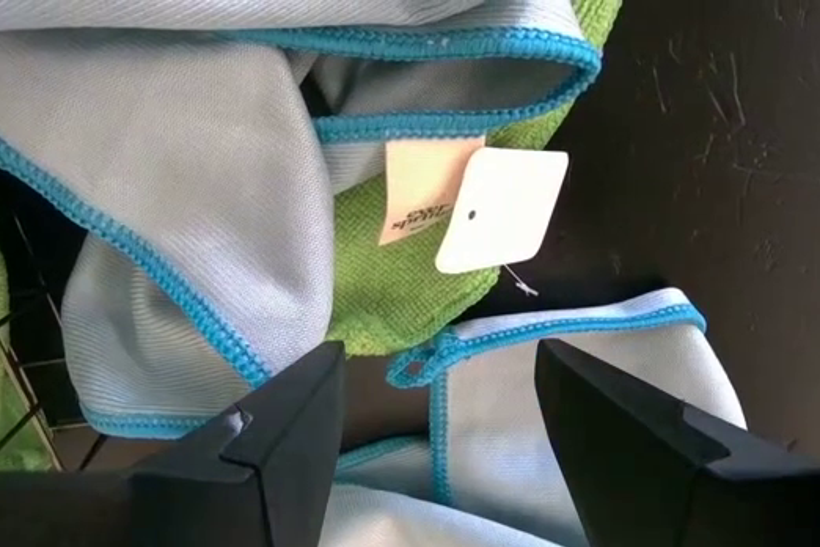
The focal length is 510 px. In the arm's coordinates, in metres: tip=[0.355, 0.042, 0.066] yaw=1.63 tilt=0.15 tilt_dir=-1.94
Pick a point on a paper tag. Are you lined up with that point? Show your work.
Paper tag: pixel (495, 205)
Going straight down, the gripper lands at: (462, 298)
Gap right in the image ≈ 0.008 m
Gap up in the image ≈ 0.030 m
Image right, in the arm's axes = (cos(yaw), sin(yaw)) = (cos(1.63), sin(1.63)) = (-0.059, 0.998)
Image up, in the arm's axes = (-sin(yaw), cos(yaw)) = (-0.998, -0.059)
Move = gap right × image right + gap up × image up = 0.008 × (-0.059, 0.998) + 0.030 × (-0.998, -0.059) = (-0.030, 0.006) m
Goal = tip + move = (0.355, 0.042) + (-0.030, 0.006) = (0.325, 0.048) m
Length of the move = √((-0.030)² + 0.006²) = 0.031 m
Lined up (within 0.02 m)? 0.031 ≥ 0.02, so no
